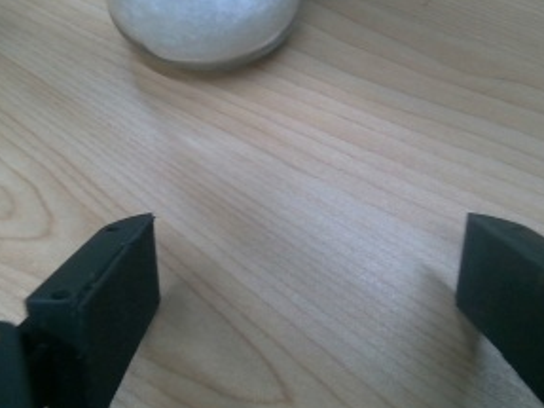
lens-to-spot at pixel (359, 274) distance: 0.13 m
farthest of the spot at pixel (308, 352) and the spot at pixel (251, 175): The spot at pixel (251, 175)
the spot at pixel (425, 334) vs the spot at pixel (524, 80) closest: The spot at pixel (425, 334)
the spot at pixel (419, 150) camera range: 0.15 m
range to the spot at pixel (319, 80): 0.17 m
